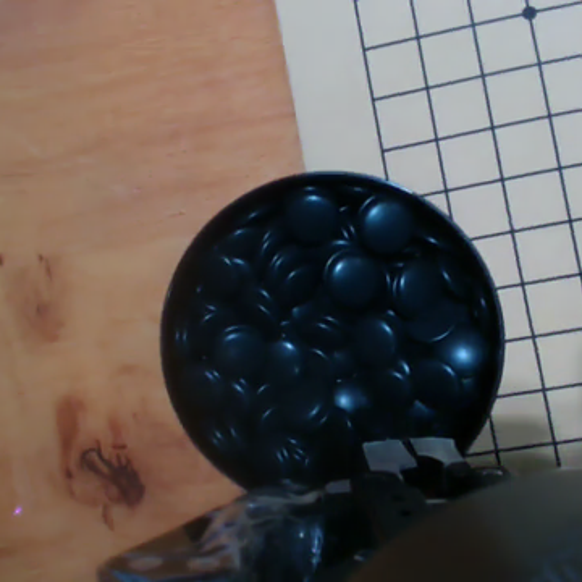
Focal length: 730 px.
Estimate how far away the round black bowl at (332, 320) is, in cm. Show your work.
True size ≈ 12.7 cm
Edges: (163, 363), (494, 287)
Size in pixels = √((494 − 163)² + (363 − 287)²) = 340 px
Depth = focal length × true size ÷ size in pixels = 730 × 12.7 ÷ 340 = 27.3 cm
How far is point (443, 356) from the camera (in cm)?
28.0
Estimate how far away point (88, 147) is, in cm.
33.6
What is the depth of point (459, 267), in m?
0.274
